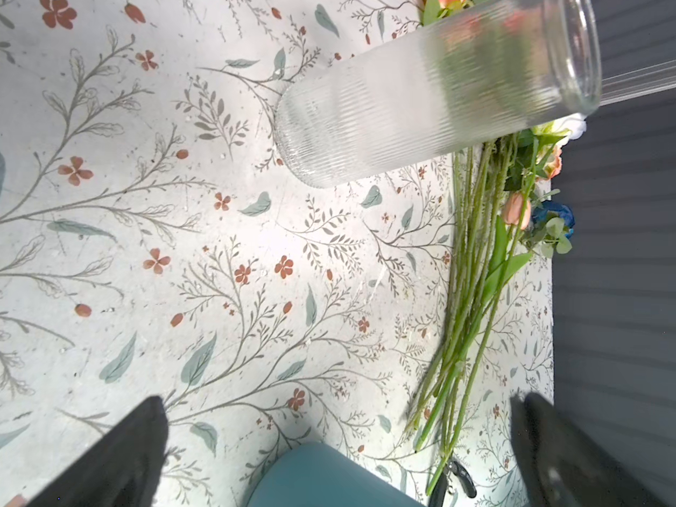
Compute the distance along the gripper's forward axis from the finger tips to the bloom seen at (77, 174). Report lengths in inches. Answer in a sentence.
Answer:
The axial distance from the jaws to the bloom seen at (77, 174) is 4.7 in.
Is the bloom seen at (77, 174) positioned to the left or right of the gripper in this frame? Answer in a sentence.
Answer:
In this image, the bloom seen at (77, 174) sits on the gripper's left.
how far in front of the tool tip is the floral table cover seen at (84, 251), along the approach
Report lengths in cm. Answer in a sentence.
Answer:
Along the tool axis, the floral table cover seen at (84, 251) sits beyond the tool tip by 10.3 cm.
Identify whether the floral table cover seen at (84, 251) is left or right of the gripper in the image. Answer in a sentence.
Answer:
The lateral correction needed for the floral table cover seen at (84, 251) is to the left.
